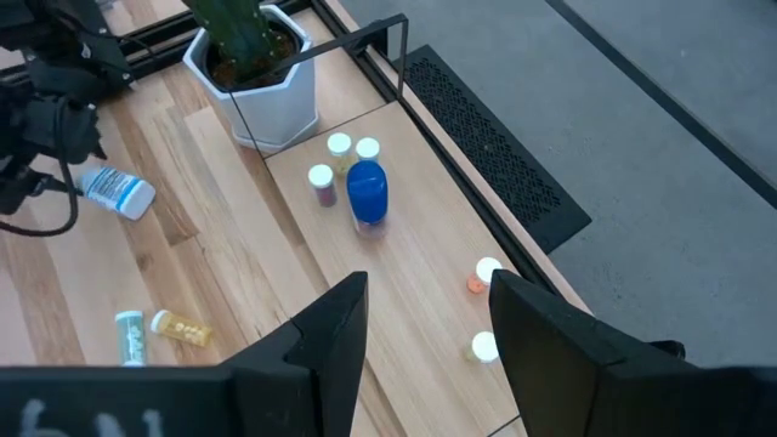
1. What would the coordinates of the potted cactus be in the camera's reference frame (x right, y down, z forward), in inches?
(-5.9, -7.6, 16.2)
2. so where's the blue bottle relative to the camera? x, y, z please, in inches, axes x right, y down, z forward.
(-1.0, -1.5, 15.5)
